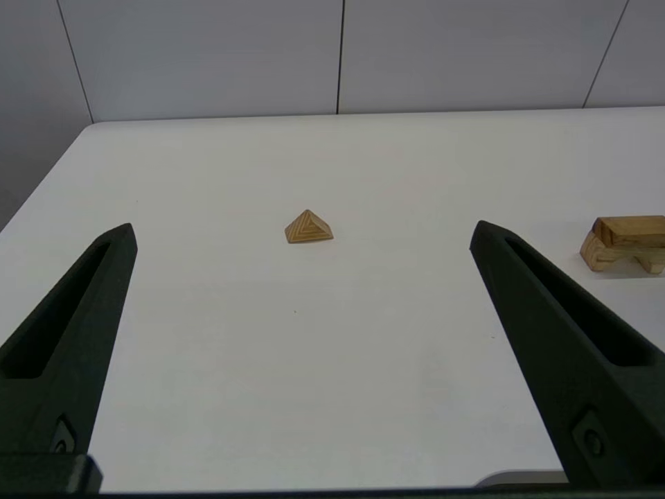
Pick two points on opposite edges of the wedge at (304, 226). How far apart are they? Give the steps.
True size ~ 4.4 cm
Edge pixels: (284, 229), (326, 223)
Size in pixels = sqrt((326 - 284)**2 + (229 - 223)**2) = 42 px
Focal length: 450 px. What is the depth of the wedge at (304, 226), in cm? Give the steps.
Distance = focal length * true size / size in pixels = 450 * 4.4 / 42 = 47.1 cm
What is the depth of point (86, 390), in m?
0.086
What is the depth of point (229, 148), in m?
0.627
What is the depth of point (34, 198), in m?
0.540
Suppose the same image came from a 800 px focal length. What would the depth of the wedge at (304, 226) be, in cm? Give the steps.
Distance = focal length * true size / size in pixels = 800 * 4.4 / 42 = 83.8 cm
